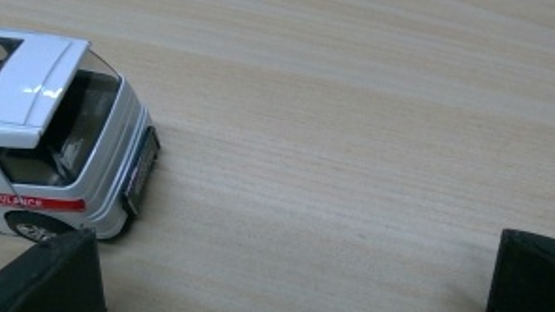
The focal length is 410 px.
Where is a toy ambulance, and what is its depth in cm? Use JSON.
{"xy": [19, 145], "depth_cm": 7.6}
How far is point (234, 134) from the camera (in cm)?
12.3
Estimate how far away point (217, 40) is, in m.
0.14
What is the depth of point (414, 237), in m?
0.11
